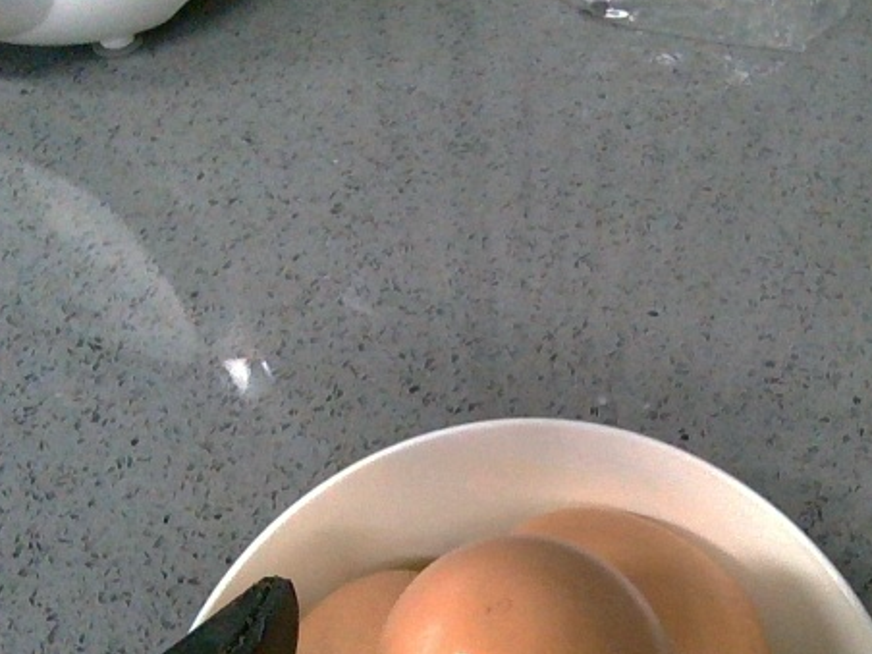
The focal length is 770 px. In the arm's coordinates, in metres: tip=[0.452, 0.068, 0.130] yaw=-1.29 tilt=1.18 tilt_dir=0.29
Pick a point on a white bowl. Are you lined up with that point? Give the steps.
White bowl: at (433, 490)
Spot straight below the gripper: (590, 604)
Error right in the image ≈ -0.026 m
Error up in the image ≈ 0.036 m
Image right, in the arm's axes = (cos(yaw), sin(yaw)) = (cos(-1.29), sin(-1.29)) = (0.277, -0.961)
Image up, in the arm's axes = (-sin(yaw), cos(yaw)) = (0.961, 0.277)
Move = error right × image right + error up × image up = -0.026 × (0.277, -0.961) + 0.036 × (0.961, 0.277) = (0.027, 0.035) m
Goal = tip + move = (0.452, 0.068) + (0.027, 0.035) = (0.479, 0.103) m
Length of the move = √(0.027² + 0.035²) = 0.044 m
Lined up (within 0.02 m)? 0.044 ≥ 0.02, so no
